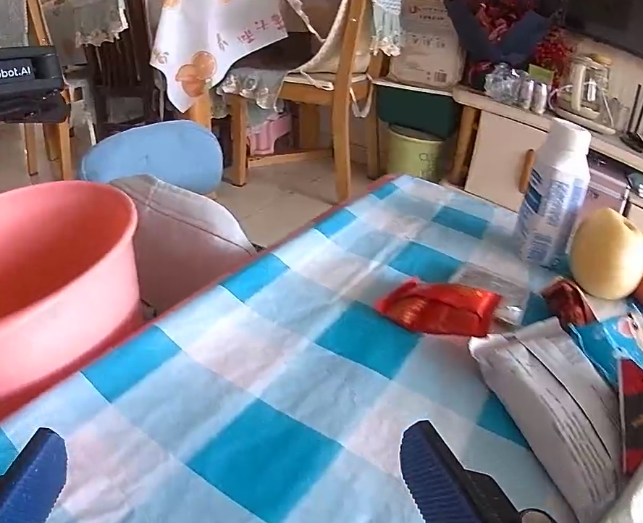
Q1. Which one's nearer, the surface at x=98, y=42 or the surface at x=326, y=235?
A1. The surface at x=326, y=235

Q2. Say the depth of the surface at x=524, y=266. [mm]
A2. ~392 millimetres

Q3. Find the difference in distance from the camera, the surface at x=89, y=387 versus the surface at x=2, y=334. [mm]
A3. ~35 millimetres

Q4. The surface at x=148, y=468 — depth (mm)?
A4. ~181 millimetres

Q5. depth of the surface at x=407, y=108
[mm]
A5. ~1518 millimetres

